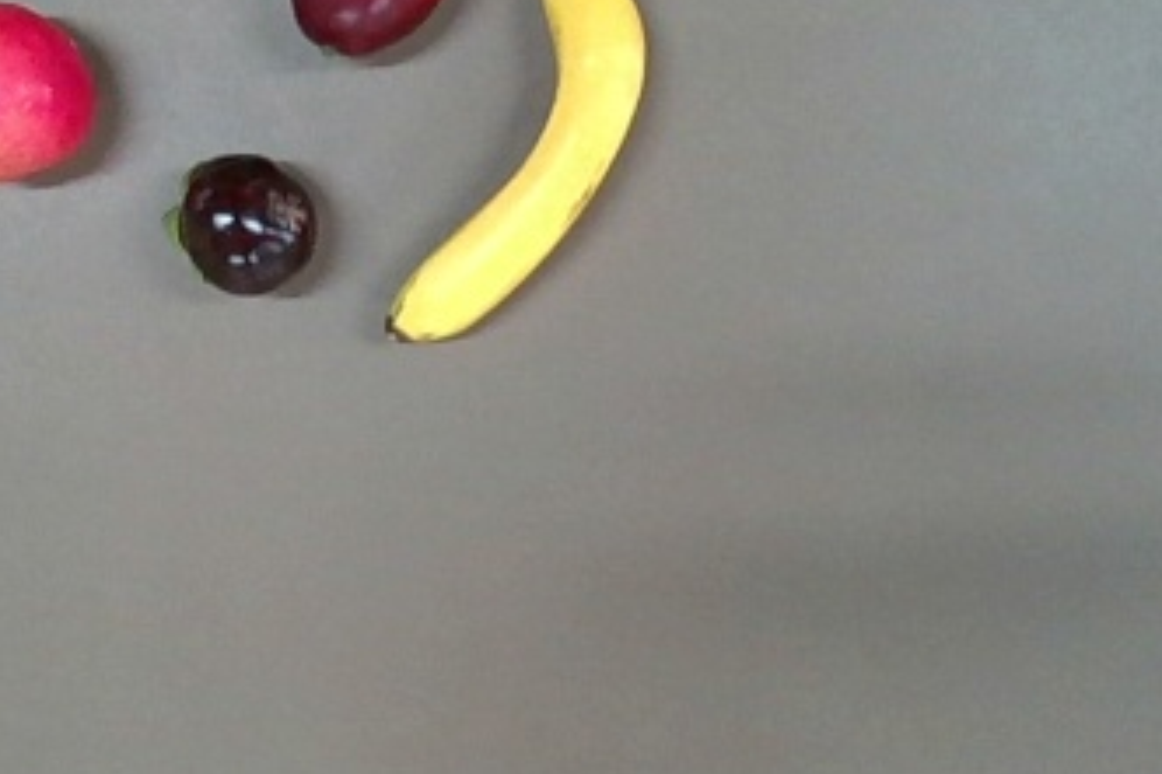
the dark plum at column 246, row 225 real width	5.8cm
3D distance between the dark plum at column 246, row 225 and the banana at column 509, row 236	11.1cm
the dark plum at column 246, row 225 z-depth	56.9cm
